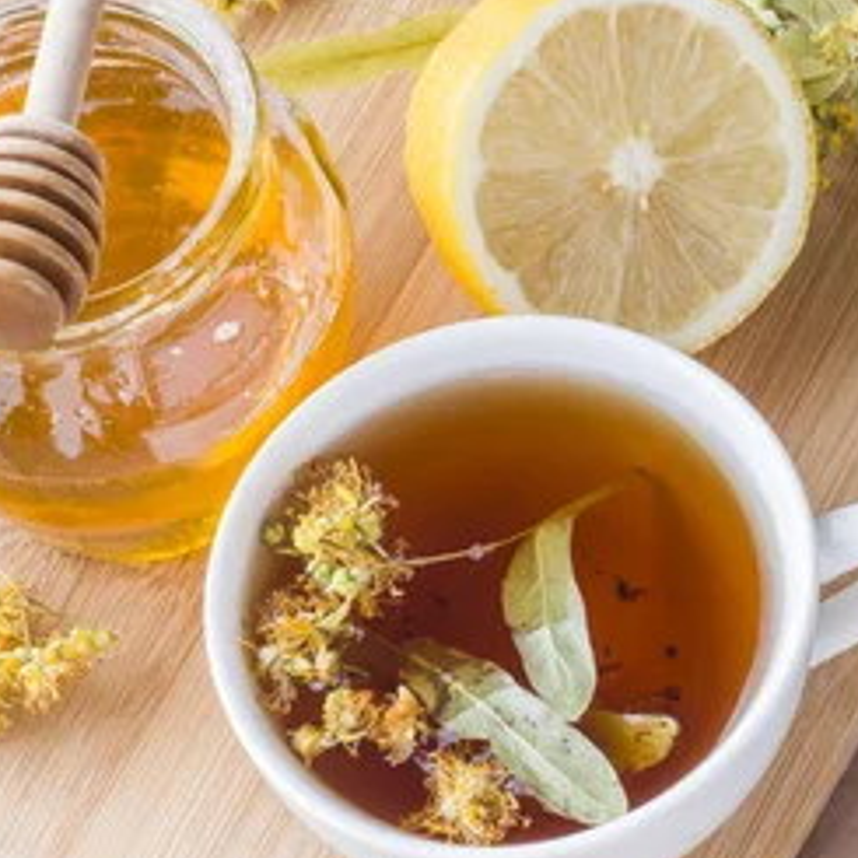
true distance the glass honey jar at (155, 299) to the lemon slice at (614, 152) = 8.5 cm
